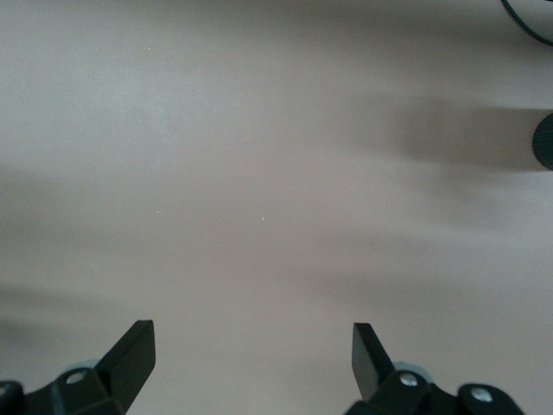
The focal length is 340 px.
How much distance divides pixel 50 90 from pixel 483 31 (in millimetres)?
684

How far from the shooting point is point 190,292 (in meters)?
0.58

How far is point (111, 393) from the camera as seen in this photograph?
0.374 ft

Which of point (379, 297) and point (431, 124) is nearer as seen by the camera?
point (431, 124)

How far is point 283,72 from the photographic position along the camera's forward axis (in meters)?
0.53

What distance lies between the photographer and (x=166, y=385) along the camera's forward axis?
60.4cm

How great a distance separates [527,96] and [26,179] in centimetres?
81.8

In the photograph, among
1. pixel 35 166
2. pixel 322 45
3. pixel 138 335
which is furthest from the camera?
pixel 35 166

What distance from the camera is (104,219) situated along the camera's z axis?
0.56m

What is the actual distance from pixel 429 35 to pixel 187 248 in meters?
0.51

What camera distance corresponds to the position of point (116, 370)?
0.12m

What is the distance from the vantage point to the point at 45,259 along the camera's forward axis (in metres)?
0.58

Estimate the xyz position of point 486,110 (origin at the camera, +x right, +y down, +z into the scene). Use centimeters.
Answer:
(33.1, -15.3, 52.6)

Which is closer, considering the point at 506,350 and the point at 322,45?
the point at 322,45

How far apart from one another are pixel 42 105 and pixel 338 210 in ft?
1.66

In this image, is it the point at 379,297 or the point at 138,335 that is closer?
the point at 138,335

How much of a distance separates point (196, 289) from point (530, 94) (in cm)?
62.5

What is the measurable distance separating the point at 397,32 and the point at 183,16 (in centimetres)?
33.0

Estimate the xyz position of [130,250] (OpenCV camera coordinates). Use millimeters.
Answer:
(-246, 72, 571)

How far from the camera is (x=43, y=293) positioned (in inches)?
23.03

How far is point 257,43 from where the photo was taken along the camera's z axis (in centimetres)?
52.1

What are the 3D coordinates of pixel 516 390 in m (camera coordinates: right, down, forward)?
(0.424, 0.323, 0.588)

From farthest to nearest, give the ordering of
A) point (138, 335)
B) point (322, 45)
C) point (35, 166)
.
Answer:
point (35, 166) > point (322, 45) > point (138, 335)
